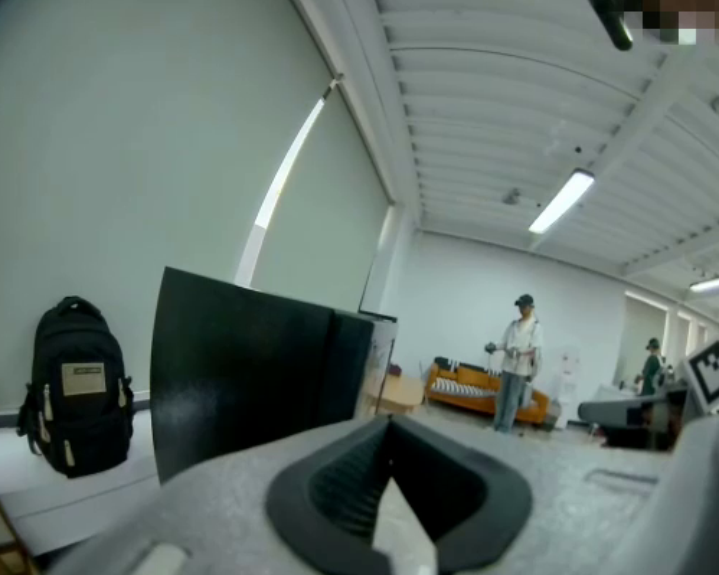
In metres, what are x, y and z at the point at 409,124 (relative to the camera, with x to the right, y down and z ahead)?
(0.480, -1.689, 1.954)

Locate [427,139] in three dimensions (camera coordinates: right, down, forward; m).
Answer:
(0.693, -1.623, 2.074)

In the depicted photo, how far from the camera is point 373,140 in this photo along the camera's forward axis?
189.6cm

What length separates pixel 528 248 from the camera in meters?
3.098

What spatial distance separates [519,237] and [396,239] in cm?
229.1

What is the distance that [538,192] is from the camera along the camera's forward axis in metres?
2.103

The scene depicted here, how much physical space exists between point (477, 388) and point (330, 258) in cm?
263.5

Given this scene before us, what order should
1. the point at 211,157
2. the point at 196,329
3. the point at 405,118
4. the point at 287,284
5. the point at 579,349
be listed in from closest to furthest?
the point at 196,329, the point at 211,157, the point at 287,284, the point at 405,118, the point at 579,349

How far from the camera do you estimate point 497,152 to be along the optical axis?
1.862 meters

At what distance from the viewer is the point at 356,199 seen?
2.087 m

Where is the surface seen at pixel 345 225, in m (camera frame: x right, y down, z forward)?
(-0.136, -0.577, 2.009)

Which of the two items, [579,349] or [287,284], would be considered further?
[579,349]

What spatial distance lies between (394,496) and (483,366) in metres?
2.611

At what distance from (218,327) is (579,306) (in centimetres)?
465.9

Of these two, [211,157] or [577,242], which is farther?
[577,242]

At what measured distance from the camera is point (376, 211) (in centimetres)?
260.0

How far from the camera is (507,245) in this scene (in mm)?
3221

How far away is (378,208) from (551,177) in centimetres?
206.1

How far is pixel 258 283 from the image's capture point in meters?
1.243

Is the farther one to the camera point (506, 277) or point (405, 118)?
point (506, 277)

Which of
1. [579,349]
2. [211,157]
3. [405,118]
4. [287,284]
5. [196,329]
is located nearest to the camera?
[196,329]

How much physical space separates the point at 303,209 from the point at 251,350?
1.359m

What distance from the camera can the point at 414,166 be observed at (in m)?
2.551
